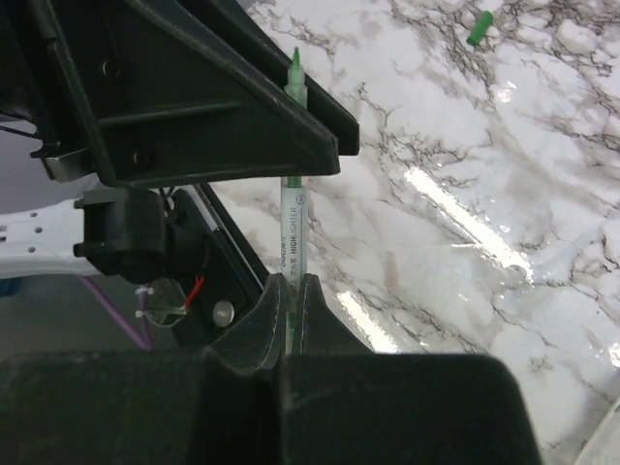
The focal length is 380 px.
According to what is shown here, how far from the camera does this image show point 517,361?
29.9 centimetres

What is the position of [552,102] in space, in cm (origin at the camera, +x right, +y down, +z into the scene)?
(21.2, -11.7, 33.1)

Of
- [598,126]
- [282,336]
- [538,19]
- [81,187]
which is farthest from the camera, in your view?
[81,187]

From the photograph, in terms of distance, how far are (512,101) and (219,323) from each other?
375mm

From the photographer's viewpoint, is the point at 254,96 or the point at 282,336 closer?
the point at 282,336

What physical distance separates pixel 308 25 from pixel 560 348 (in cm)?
45.0

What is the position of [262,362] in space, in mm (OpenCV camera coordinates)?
(-9, 24, 70)

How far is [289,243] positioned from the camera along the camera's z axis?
5.39 inches

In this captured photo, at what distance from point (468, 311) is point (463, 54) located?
25.4 cm

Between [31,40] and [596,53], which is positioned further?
[596,53]

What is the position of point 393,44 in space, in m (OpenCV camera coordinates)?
(0.090, -0.212, 0.420)

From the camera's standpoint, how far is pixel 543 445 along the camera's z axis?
280 mm

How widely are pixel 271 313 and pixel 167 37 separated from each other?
0.089 m

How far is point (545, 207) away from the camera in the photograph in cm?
31.5

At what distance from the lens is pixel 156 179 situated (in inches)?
5.25

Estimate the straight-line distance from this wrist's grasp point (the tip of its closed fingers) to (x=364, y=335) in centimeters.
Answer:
23.1

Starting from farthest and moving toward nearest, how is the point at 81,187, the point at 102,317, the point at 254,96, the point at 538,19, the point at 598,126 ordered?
the point at 81,187 → the point at 102,317 → the point at 538,19 → the point at 598,126 → the point at 254,96

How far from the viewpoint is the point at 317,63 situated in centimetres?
46.3

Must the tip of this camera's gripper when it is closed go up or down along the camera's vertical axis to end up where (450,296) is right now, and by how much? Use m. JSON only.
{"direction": "down", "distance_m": 0.035}

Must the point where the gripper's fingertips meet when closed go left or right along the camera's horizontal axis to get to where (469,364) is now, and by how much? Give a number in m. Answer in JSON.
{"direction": "right", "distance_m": 0.020}

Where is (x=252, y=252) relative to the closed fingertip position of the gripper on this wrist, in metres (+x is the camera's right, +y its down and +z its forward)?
(-0.064, 0.001, 0.293)

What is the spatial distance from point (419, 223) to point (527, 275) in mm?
101

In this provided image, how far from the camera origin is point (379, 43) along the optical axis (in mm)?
429

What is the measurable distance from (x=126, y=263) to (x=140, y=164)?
0.251m

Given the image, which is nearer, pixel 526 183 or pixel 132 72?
pixel 132 72

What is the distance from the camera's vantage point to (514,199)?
1.075ft

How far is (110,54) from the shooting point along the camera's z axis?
123 mm
